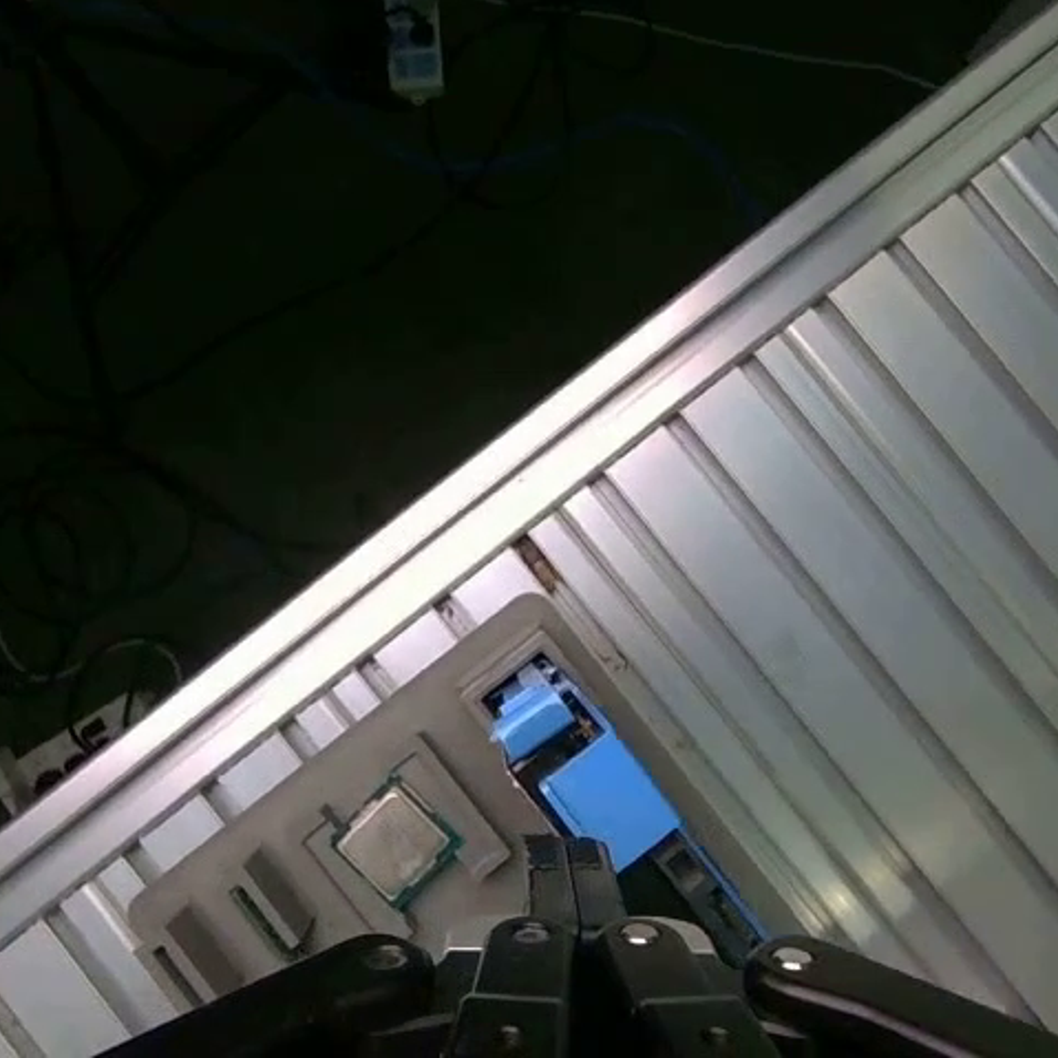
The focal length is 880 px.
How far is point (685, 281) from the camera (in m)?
1.20
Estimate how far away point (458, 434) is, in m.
1.18
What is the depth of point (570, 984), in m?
0.10
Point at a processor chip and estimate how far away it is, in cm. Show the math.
Position in the image: (394, 842)
Endpoints: (362, 808), (429, 875)
Span in the image = sqrt((429 - 362)^2 + (875 - 808)^2) = 95 px
Actual span ≈ 3.6 cm
Distance = focal length * actual span / span in the image = 880 * 3.6 / 95 = 33.3 cm
